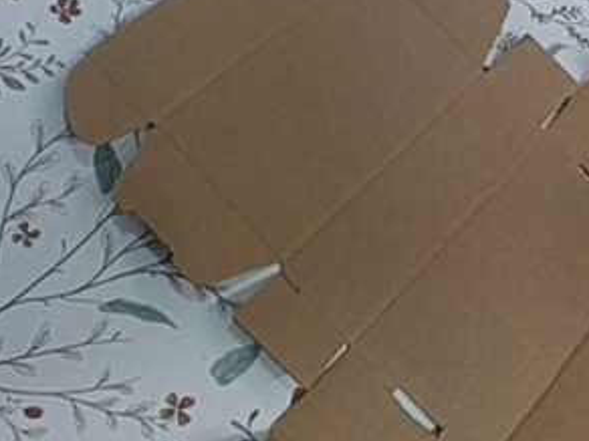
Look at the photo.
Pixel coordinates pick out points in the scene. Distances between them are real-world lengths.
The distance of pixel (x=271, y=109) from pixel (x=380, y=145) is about 6 centimetres.
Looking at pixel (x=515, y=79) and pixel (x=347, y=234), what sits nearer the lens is pixel (x=347, y=234).
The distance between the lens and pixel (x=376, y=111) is 36 centimetres.
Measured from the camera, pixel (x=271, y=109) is 34 centimetres away.
